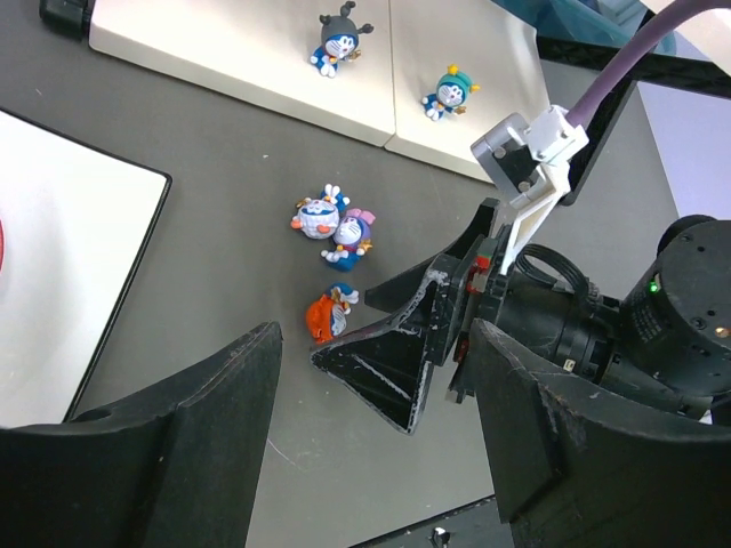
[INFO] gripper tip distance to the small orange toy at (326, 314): 6 inches
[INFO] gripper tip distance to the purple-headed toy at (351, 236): 8 inches
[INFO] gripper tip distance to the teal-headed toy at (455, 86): 12 inches
